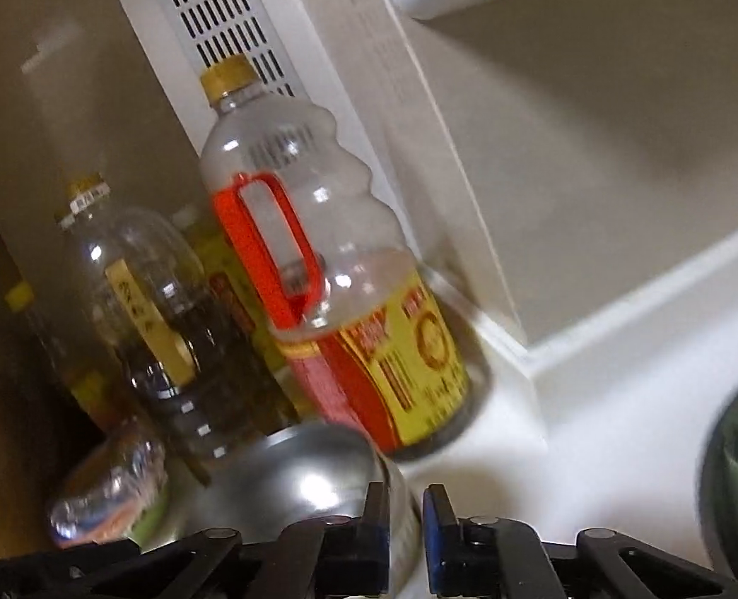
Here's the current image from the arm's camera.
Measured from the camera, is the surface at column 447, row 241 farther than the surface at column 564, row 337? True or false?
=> True.
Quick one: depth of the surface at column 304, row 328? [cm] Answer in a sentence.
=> From the viewpoint of this photo, the surface at column 304, row 328 is 32.6 cm away.
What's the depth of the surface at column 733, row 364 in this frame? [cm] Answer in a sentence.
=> The surface at column 733, row 364 sits 30.1 cm from the camera.
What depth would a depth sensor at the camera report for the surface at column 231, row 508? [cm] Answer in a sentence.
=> From the viewpoint of this photo, the surface at column 231, row 508 is 23.0 cm away.
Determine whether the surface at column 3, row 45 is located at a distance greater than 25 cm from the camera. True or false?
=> True.
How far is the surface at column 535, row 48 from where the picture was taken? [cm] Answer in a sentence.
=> The surface at column 535, row 48 lies at roughly 26.0 cm from the camera.
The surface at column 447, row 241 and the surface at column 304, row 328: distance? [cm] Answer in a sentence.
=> The distance of the surface at column 447, row 241 from the surface at column 304, row 328 is about 13.0 cm.
